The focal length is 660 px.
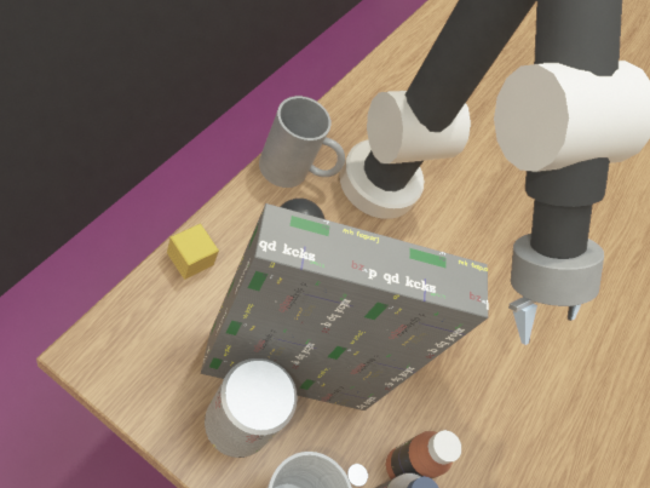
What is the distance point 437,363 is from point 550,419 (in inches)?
6.26

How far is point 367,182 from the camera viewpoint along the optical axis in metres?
0.887

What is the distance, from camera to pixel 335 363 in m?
0.655

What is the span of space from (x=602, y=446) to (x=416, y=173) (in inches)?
16.61

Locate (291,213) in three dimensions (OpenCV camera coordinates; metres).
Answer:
(-0.027, -0.024, 0.523)

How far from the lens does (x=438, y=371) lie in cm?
82.2

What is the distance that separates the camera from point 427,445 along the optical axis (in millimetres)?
671

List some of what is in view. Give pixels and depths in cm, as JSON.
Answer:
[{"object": "mug", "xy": [294, 151], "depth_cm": 81.8}, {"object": "bottle", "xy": [424, 455], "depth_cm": 67.1}, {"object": "box", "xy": [343, 308], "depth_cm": 54.9}]

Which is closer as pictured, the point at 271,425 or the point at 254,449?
the point at 271,425

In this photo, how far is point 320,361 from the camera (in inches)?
25.76

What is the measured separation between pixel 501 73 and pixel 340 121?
0.345 metres

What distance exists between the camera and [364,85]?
1.025 meters

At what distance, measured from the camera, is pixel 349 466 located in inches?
28.73

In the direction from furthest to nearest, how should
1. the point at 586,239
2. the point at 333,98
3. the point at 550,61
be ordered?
1. the point at 333,98
2. the point at 586,239
3. the point at 550,61

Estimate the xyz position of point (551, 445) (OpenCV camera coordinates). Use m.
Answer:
(0.277, 0.246, 0.821)

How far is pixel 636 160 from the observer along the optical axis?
3.725ft

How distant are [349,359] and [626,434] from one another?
446mm
